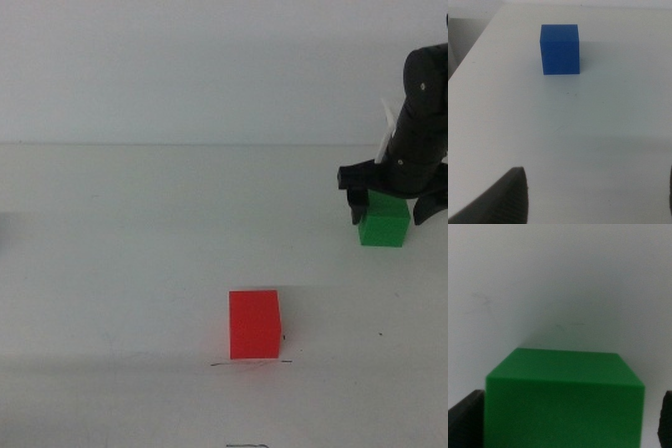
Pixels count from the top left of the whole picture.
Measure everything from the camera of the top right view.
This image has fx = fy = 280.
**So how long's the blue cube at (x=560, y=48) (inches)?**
approximately 2.7 inches

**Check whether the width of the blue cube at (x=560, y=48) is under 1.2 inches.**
no

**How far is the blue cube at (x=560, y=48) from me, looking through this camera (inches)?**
approximately 14.5 inches

